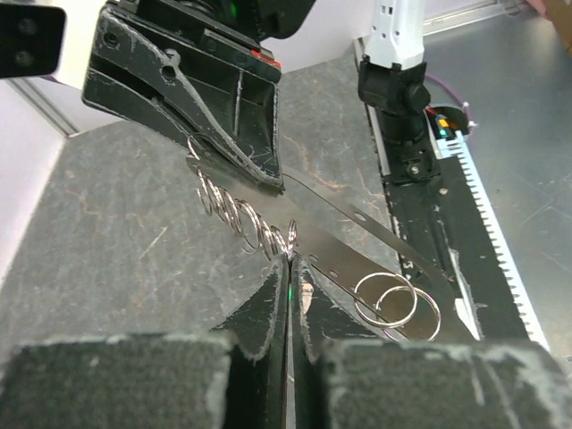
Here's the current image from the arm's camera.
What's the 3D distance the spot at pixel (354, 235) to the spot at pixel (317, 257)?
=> About 39.8 cm apart.
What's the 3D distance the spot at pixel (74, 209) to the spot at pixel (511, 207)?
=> About 76.9 cm apart.
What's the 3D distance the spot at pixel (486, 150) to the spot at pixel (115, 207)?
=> About 64.9 cm apart.
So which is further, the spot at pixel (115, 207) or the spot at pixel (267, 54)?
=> The spot at pixel (115, 207) is farther.
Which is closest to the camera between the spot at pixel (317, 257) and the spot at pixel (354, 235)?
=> That would be the spot at pixel (317, 257).
